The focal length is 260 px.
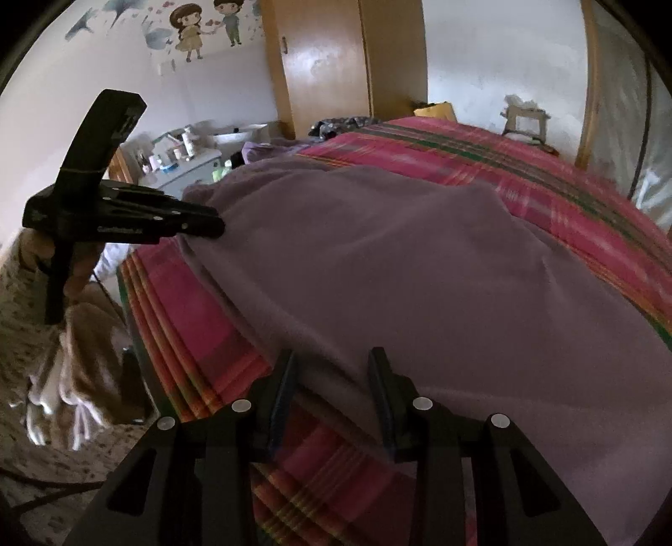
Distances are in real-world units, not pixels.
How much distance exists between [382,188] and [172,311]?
0.21 meters

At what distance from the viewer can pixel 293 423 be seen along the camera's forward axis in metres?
0.11

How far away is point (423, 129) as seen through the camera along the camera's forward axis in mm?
444

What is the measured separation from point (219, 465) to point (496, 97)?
1.61 m

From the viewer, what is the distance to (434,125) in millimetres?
471

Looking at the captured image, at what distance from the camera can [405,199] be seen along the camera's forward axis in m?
0.21

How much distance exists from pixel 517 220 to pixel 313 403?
0.20 metres

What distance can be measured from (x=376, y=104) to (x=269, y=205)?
3.769ft

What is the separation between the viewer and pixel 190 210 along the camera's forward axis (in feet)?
0.67

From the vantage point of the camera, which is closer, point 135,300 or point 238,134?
point 135,300

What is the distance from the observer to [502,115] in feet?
2.87

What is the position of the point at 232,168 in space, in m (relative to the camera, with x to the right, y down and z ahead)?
(-0.254, -0.298, 0.555)

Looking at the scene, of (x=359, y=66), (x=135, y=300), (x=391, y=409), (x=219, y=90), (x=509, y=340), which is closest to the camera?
(x=391, y=409)

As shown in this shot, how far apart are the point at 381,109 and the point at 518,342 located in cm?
130.3

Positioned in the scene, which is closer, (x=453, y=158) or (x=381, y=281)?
(x=381, y=281)

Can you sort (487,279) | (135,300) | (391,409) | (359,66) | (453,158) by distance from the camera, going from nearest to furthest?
1. (391,409)
2. (487,279)
3. (135,300)
4. (453,158)
5. (359,66)

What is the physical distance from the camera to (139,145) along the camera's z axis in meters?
0.97

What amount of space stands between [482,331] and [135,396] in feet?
1.94

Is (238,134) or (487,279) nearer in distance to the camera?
(487,279)

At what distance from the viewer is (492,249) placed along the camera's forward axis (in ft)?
0.52

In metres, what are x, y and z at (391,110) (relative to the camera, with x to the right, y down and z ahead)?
(0.288, -0.917, 1.084)

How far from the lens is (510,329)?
0.398 ft

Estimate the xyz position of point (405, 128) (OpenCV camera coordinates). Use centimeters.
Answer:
(14.6, -33.3, 44.9)
